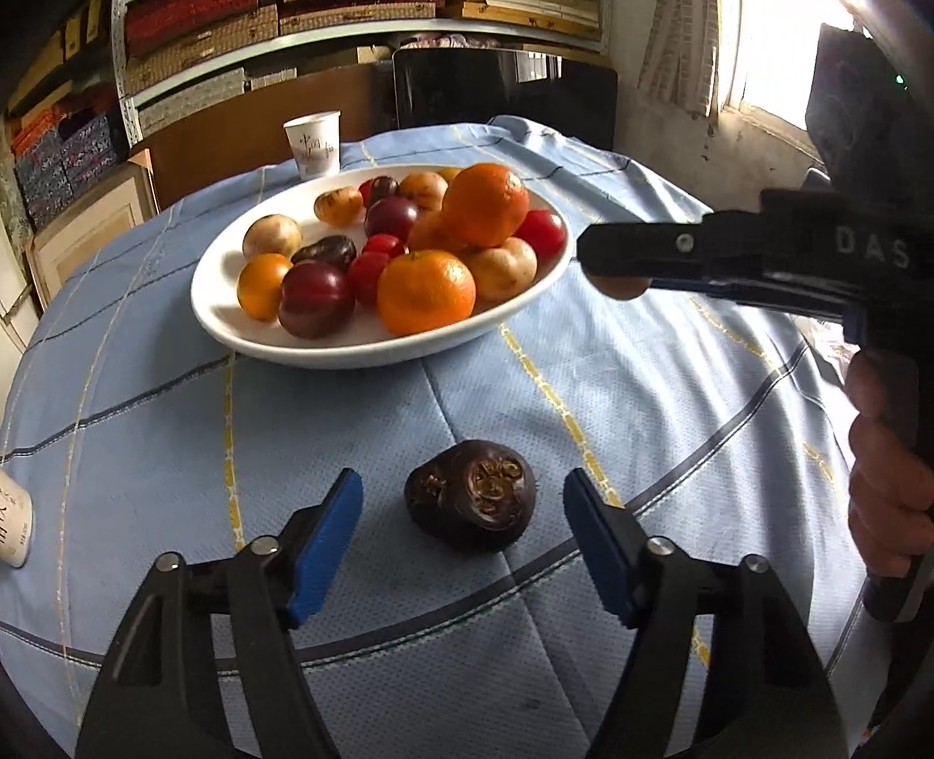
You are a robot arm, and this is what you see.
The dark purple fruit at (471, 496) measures 4 cm across.
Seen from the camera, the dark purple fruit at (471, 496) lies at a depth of 12 cm.
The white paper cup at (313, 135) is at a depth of 33 cm.
